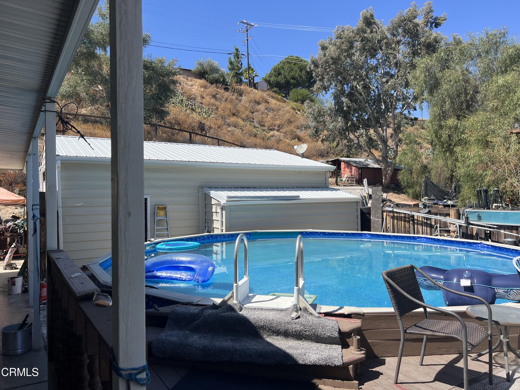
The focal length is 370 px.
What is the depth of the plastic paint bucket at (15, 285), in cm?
636.3
